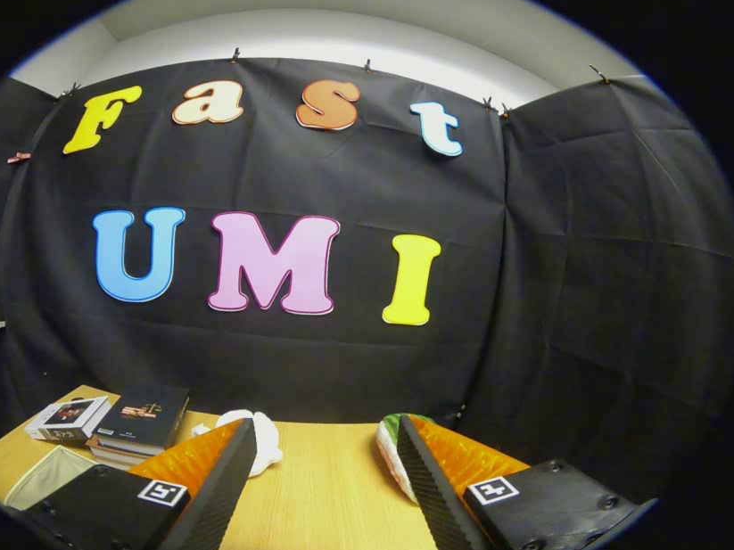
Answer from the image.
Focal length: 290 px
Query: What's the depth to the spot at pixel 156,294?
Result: That's 0.677 metres.
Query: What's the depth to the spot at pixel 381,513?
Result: 0.356 metres or so.
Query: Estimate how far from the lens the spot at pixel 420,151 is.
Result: Roughly 0.925 metres.
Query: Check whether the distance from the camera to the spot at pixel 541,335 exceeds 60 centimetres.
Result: yes
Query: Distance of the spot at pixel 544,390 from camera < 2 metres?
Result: yes
